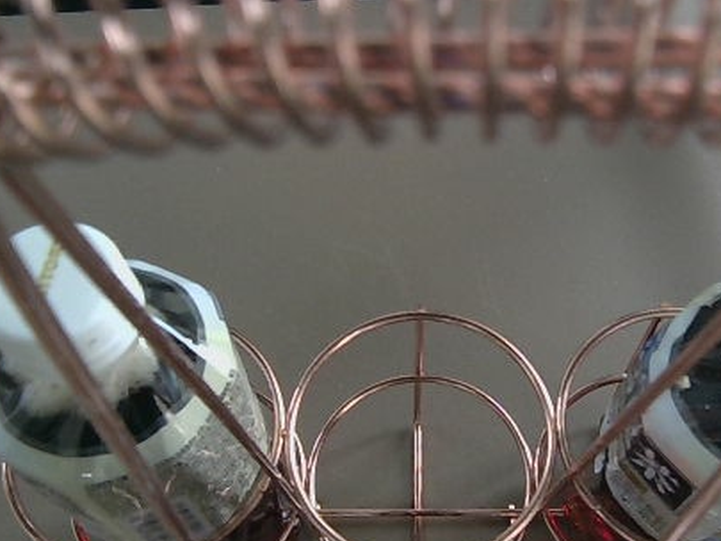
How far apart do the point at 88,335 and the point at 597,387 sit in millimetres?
251

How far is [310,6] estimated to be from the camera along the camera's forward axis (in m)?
0.53

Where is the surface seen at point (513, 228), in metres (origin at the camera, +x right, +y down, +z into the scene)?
(0.081, -0.022, 0.434)

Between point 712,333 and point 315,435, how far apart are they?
0.23 metres

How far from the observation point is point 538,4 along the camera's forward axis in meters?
0.52

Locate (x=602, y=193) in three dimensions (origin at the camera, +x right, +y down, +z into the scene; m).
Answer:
(0.131, -0.042, 0.442)

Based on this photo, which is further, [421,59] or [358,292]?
[358,292]

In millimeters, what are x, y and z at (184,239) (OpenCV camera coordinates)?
(-91, -16, 441)

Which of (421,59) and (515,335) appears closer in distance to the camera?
(421,59)

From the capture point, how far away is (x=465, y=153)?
461 millimetres

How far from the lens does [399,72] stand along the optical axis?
0.10 metres

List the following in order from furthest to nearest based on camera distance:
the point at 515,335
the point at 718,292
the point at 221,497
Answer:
the point at 515,335 → the point at 221,497 → the point at 718,292

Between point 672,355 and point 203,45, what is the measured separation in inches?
6.25

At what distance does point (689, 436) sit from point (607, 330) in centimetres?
16.2

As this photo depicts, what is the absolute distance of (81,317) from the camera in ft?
0.59

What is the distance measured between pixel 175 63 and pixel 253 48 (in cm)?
1.2

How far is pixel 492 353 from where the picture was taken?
39.8 centimetres

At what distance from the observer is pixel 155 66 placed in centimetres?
10.9

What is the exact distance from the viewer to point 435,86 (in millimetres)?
103

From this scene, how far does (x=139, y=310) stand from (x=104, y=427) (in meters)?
0.03

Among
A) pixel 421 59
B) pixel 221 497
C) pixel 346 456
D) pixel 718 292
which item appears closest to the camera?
pixel 421 59

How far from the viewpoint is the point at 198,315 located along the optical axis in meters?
0.22

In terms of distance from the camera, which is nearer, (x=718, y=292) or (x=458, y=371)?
(x=718, y=292)
